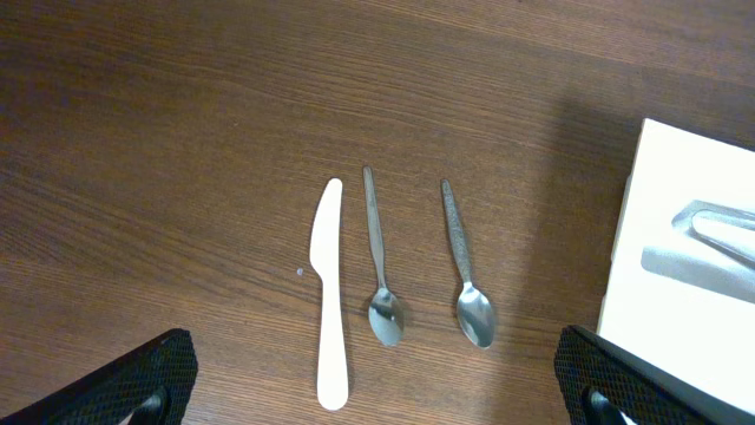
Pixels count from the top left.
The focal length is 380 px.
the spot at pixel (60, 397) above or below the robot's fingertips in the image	below
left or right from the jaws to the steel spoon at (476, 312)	right
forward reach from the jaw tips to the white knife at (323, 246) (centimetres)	19.1
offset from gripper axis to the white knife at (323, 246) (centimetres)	left by 4.3; down by 8.5
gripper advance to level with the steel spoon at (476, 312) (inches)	6.4
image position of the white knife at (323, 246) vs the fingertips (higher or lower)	higher
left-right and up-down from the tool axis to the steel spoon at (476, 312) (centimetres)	right by 7.6; down by 12.8
